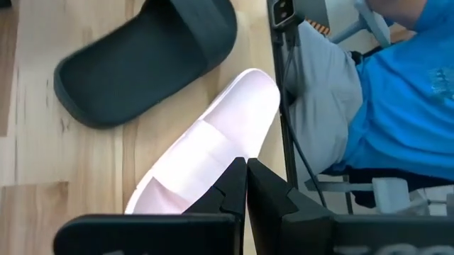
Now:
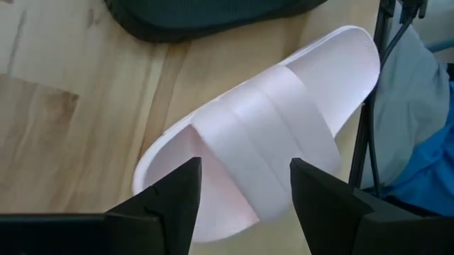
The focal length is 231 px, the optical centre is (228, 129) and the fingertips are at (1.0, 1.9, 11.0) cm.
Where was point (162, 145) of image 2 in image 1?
[138, 195]
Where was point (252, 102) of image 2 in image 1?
[189, 152]
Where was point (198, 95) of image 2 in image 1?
[154, 150]
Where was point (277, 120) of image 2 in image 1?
[210, 159]
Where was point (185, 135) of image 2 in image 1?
[152, 183]
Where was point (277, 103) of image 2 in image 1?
[206, 149]
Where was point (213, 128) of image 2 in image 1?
[169, 175]
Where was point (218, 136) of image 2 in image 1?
[175, 182]
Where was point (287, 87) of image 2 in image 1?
[209, 136]
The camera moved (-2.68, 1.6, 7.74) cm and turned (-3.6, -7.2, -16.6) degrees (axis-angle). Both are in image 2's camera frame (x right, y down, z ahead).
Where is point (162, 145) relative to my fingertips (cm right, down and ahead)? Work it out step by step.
In image 1: (138, 195)
Lens distortion: small, but the shift is too small to rely on once the turn is undone
Estimated depth ≈ 15.2 cm
Right of the camera = (x - centre x) · depth / focal length = (162 - 228) · 15.2 / 231 = -4.3 cm
Down from the camera = (y - centre y) · depth / focal length = (145 - 129) · 15.2 / 231 = 1.1 cm
Offset = (right, down, depth) - fingertips = (-4.3, 1.1, 15.2) - (1.0, 1.9, 11.0) = (-5.3, -0.8, 4.2) cm
Between the fingers? no
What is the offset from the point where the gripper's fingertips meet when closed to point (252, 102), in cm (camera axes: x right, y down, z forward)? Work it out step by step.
In image 1: (189, 152)
Lens distortion: small
Without the rotation = (189, 152) rotated by (3.6, 7.2, 16.6) degrees = (215, 130)
Parallax in x = 215 - 252 = -37 px
Pixels from centre = 215 - 228 = -13 px
Depth = (focal length · move right - pixels from centre · move ahead) / parallax = (231 · (-2.68) - (-13) · 7.74) / (-37) = (-619.08 - (-100.62)) / (-37) = -518.46 / (-37) = 14.0 cm
Right of the camera = (x - centre x) · depth / focal length = (252 - 228) · 14.0 / 231 = 1.5 cm
Down from the camera = (y - centre y) · depth / focal length = (102 - 129) · 14.0 / 231 = -1.6 cm
Offset = (right, down, depth) - fingertips = (1.5, -1.6, 14.0) - (1.0, 1.9, 11.0) = (0.5, -3.5, 3.0) cm
Between the fingers? no
